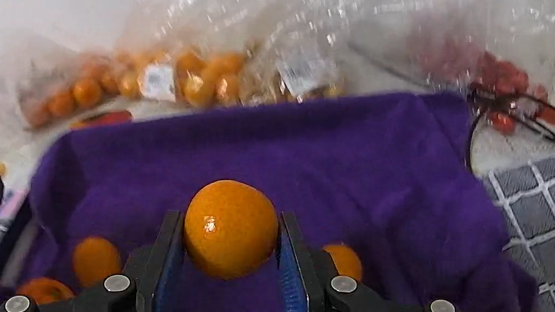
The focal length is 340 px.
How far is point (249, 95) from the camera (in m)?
0.325
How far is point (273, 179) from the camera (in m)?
0.246
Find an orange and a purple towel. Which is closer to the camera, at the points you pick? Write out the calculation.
Orange: pixel (231, 222), depth ≈ 10.2 cm
Purple towel: pixel (370, 173), depth ≈ 22.8 cm
Comparison: 10.2 < 22.8
Closer: orange
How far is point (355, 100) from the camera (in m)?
0.253
